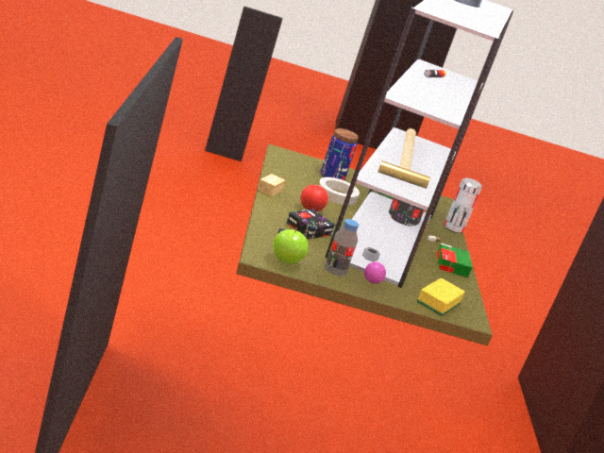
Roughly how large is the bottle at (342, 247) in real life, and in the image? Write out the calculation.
Real size: about 12.2 cm
Edges: (333, 274), (353, 220)
Size in the image = sqrt((353 - 333)^2 + (274 - 220)^2) = 58 px
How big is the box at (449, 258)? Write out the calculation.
Real size: about 8.1 cm
Edges: (437, 255), (471, 265)
Size in the image = sqrt((471 - 437)^2 + (265 - 255)^2) = 35 px
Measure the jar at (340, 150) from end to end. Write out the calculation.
Real size: about 12.6 cm
Edges: (332, 177), (347, 130)
Size in the image = sqrt((347 - 332)^2 + (177 - 130)^2) = 49 px
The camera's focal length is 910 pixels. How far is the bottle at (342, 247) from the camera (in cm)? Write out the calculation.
Depth = focal length * real size / size in the image = 910 * 12.2 / 58 = 191.4 cm
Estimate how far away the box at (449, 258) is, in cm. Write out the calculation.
Depth = focal length * real size / size in the image = 910 * 8.1 / 35 = 210.6 cm
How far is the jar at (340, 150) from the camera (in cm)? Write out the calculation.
Depth = focal length * real size / size in the image = 910 * 12.6 / 49 = 234.0 cm
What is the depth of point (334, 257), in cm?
186.7
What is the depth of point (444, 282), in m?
1.926
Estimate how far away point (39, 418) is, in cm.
238.5
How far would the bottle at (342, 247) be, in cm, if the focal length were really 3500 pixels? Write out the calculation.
Depth = focal length * real size / size in the image = 3500 * 12.2 / 58 = 736.2 cm
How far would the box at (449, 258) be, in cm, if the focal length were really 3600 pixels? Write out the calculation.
Depth = focal length * real size / size in the image = 3600 * 8.1 / 35 = 833.1 cm
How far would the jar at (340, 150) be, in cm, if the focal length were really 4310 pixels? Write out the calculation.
Depth = focal length * real size / size in the image = 4310 * 12.6 / 49 = 1108.3 cm
